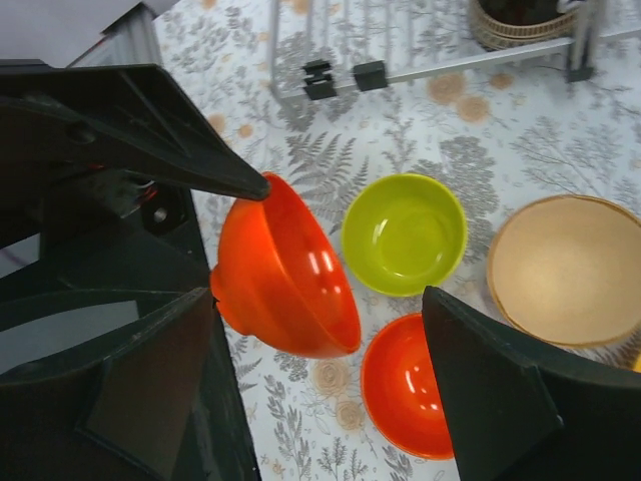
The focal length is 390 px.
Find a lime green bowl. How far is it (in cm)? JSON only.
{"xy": [404, 235], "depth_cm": 39.2}
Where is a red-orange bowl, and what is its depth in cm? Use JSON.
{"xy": [399, 388], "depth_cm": 34.9}
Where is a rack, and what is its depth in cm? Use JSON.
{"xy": [388, 42], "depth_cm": 45.6}
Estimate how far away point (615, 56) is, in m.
0.360
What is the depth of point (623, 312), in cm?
27.6
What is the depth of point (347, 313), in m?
0.233
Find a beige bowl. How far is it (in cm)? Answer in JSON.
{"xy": [564, 261], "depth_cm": 33.2}
